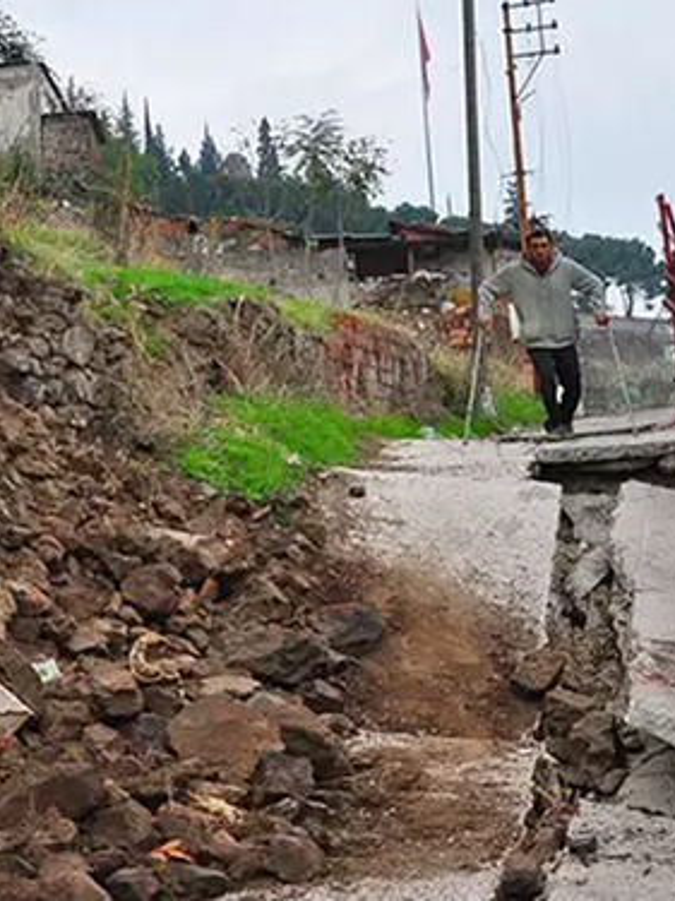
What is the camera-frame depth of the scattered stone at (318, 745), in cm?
340.4
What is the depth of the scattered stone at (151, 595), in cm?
418.0
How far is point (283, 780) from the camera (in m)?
3.201
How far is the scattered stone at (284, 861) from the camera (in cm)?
279.1
